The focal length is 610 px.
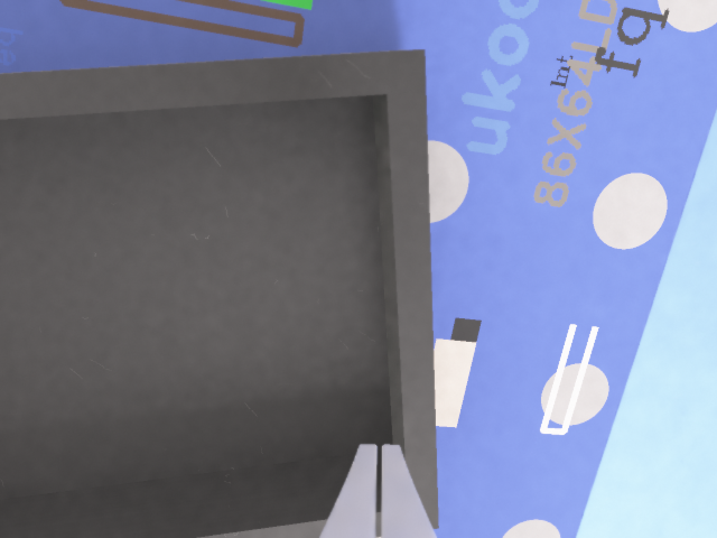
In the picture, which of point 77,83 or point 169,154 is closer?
point 77,83

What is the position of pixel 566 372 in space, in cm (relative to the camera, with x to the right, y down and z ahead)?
(5.9, 2.9, 16.9)

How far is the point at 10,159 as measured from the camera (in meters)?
0.134

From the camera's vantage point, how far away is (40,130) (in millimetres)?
133

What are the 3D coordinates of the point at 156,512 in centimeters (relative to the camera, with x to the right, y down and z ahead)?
(-5.0, 6.0, 15.2)

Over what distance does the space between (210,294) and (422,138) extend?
66 millimetres

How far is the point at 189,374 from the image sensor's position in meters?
0.155

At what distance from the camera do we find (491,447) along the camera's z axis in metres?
0.175

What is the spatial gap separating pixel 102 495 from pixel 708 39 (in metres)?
0.189

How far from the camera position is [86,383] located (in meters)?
0.153

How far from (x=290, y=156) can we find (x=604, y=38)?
7.8 cm

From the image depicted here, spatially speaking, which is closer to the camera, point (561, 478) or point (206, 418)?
point (206, 418)

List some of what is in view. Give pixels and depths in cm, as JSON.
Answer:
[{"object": "tray", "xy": [167, 296], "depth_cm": 14.8}]

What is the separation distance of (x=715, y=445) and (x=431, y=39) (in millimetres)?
1471

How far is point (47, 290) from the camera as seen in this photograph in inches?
5.68

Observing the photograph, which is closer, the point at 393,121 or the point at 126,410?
the point at 393,121

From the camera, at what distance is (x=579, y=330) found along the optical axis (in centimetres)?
16.5

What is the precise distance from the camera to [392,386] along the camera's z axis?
0.154 m
